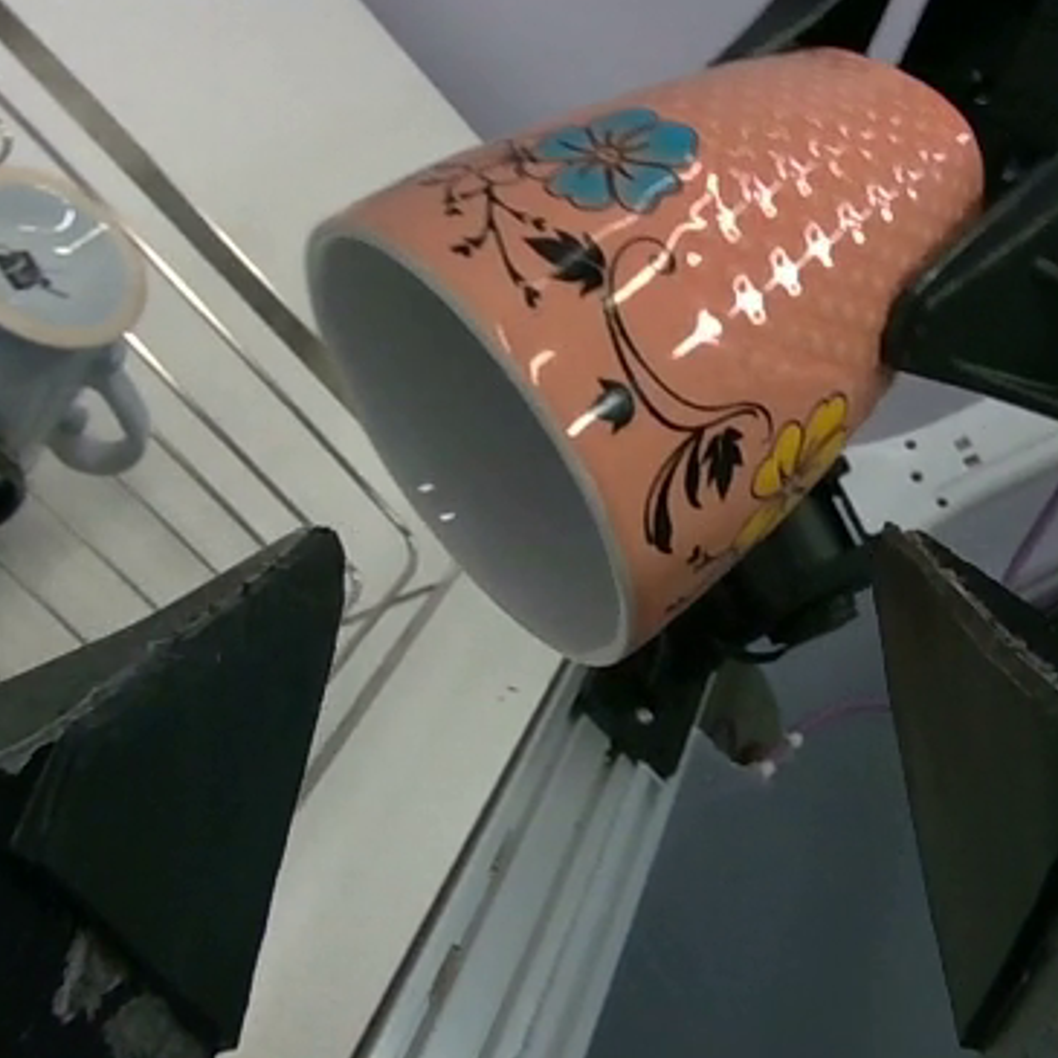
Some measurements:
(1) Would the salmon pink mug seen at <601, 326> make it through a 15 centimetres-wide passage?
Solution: Yes
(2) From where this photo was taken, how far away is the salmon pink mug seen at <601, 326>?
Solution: About 15.2 centimetres
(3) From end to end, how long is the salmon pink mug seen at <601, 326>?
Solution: About 12.1 centimetres
